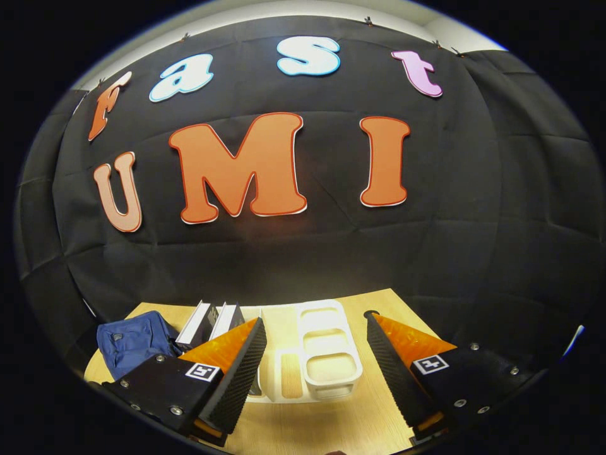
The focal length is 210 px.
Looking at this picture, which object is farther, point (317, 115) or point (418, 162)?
point (418, 162)

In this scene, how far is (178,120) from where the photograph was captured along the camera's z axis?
16.05 inches

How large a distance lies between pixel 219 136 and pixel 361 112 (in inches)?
15.73

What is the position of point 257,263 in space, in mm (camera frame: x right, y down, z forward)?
(-141, 126, 603)

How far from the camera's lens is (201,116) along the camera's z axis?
420mm

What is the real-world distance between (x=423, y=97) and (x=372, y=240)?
0.642 m

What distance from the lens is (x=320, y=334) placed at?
349 mm

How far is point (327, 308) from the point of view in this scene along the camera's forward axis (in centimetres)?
40.9

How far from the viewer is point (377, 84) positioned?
457 mm

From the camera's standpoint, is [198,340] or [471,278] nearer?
[198,340]

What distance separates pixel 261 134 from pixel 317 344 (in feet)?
1.825

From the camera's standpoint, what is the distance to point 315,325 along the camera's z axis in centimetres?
36.8

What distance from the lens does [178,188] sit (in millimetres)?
480

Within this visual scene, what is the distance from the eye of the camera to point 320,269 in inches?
25.29

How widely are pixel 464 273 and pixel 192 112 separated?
3.748 feet

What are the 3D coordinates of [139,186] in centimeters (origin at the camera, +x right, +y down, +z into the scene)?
(-49.9, -14.7, 45.4)

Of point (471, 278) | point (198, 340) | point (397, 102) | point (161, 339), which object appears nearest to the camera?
point (198, 340)

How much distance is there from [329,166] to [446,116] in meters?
0.562

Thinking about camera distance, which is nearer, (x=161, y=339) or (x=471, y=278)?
(x=161, y=339)

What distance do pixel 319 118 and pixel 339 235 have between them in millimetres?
390

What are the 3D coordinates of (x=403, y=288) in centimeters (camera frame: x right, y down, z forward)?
(42.0, 28.7, 73.8)

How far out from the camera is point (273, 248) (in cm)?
58.8

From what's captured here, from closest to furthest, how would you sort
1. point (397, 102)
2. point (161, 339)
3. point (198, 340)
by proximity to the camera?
point (198, 340) → point (161, 339) → point (397, 102)
